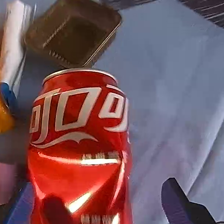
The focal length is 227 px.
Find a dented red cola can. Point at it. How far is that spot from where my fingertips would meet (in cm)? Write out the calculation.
Where the fingertips would meet: pixel (96, 190), depth ≈ 12.9 cm
Dented red cola can: pixel (81, 160), depth ≈ 11.6 cm
Ahead = object depth - fingertip depth = 11.6 - 12.9 = -1.3 cm
Right of the fingertips ≈ -0.8 cm
Down from the fingertips ≈ -2.0 cm
Distance = sqrt(ahead^2 + right^2 + down^2) = sqrt((-1.3)^2 + (-0.8)^2 + (-2.0)^2) = 2.5 cm
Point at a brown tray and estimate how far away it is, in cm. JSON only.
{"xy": [73, 31], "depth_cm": 17.7}
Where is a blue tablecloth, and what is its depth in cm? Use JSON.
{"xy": [200, 114], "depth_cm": 17.0}
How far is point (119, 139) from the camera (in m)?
0.12
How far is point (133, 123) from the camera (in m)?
0.18
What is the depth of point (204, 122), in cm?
16.8
